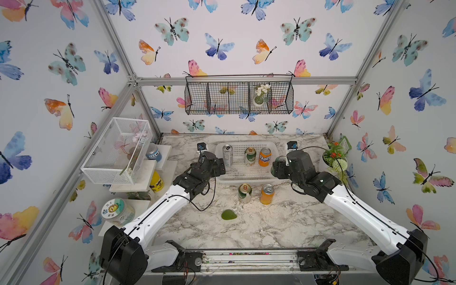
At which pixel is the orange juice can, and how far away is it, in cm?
(267, 191), 84.4 cm
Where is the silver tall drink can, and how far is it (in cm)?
(227, 149), 95.9 cm
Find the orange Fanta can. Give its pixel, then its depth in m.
(264, 159), 0.992 m
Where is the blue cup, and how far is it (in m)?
(153, 152), 0.834 m
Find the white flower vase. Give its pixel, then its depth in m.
(258, 99), 0.972 m
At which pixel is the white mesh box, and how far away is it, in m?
(125, 143), 0.925 m
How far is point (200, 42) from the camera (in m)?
0.835
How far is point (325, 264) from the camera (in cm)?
65.3
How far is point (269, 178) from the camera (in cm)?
100.9
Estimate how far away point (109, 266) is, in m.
0.418
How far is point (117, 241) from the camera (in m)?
0.437
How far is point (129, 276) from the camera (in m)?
0.399
